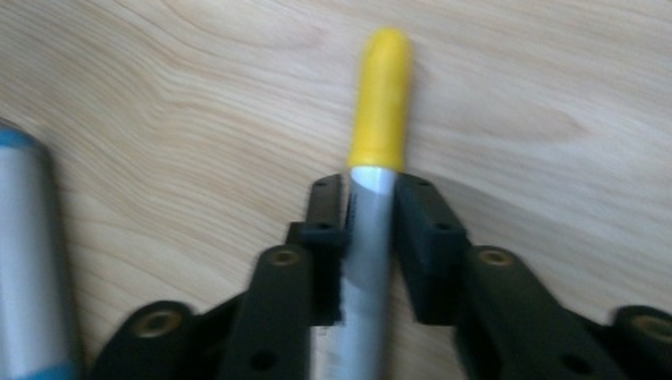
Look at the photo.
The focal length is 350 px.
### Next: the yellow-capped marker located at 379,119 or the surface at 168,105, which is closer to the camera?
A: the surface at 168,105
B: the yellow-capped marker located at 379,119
B: the yellow-capped marker located at 379,119

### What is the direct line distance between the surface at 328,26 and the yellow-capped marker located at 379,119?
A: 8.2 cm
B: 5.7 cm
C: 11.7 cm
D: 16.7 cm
B: 5.7 cm

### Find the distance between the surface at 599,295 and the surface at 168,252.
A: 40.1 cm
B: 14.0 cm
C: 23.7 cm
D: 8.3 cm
B: 14.0 cm

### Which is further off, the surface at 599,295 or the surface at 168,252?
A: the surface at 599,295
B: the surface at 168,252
B: the surface at 168,252

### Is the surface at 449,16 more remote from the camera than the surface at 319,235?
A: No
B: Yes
B: Yes

